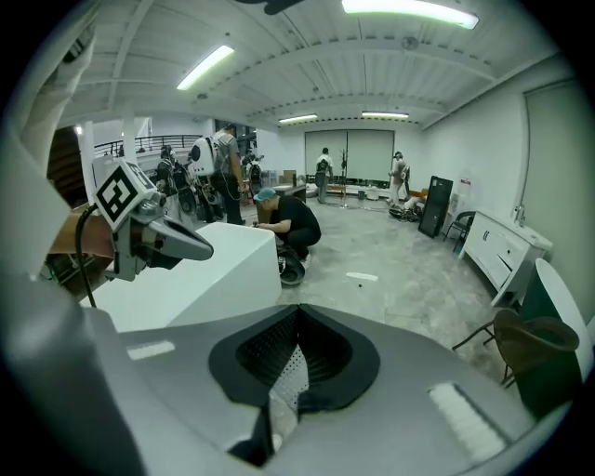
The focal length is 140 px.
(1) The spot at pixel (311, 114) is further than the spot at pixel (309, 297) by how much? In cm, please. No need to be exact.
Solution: That's about 187 centimeters.
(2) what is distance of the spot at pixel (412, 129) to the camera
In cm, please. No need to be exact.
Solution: Roughly 285 centimeters.
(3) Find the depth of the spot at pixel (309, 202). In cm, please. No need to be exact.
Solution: The camera is 428 centimeters from the spot at pixel (309, 202).
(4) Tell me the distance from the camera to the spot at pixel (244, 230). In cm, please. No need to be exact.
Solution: 99 centimeters or so.
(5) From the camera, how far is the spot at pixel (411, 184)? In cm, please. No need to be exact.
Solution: I'd estimate 355 centimeters.
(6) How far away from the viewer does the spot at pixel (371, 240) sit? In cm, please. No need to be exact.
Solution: It's roughly 194 centimeters from the lens.
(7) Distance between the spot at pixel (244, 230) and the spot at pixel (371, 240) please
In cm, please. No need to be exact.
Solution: It comes to 175 centimeters.
